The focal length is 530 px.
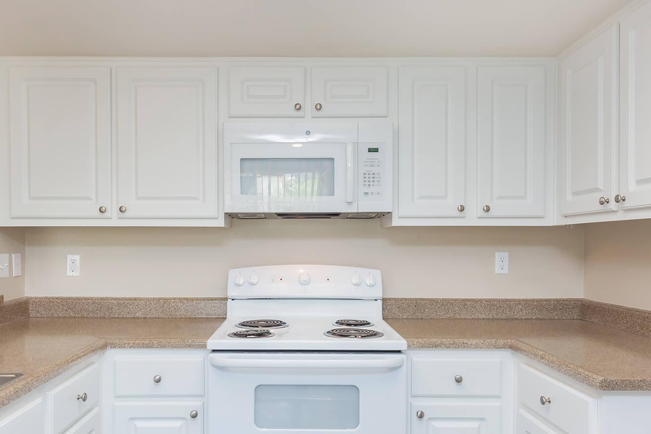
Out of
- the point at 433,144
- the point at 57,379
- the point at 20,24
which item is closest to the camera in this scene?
the point at 57,379

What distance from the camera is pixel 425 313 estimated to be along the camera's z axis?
2.70 metres

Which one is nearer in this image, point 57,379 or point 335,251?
point 57,379

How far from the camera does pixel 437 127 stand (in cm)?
248

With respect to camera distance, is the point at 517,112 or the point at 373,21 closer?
the point at 373,21

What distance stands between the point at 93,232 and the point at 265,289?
0.96m

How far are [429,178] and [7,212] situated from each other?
1967mm

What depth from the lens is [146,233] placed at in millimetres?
2690

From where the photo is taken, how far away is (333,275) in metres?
2.61

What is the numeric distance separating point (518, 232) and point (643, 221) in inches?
23.0

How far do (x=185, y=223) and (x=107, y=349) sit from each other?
674mm

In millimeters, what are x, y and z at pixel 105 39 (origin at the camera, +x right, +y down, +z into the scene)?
(-926, -743, 2210)

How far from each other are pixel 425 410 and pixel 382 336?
13.2 inches

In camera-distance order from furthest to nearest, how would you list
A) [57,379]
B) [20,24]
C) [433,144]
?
[433,144], [20,24], [57,379]

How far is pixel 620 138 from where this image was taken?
2.02m

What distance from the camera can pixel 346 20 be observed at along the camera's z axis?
6.78ft

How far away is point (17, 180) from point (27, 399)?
4.25 feet

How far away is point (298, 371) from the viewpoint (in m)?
1.97

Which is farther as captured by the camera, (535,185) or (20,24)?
(535,185)

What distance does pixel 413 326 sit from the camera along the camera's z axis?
97.2 inches

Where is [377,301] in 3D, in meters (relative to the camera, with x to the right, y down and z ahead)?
(0.25, 0.43, 2.62)

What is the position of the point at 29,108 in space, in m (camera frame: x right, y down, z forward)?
(-1.38, -0.50, 2.40)

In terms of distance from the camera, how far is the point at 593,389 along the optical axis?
5.20 ft
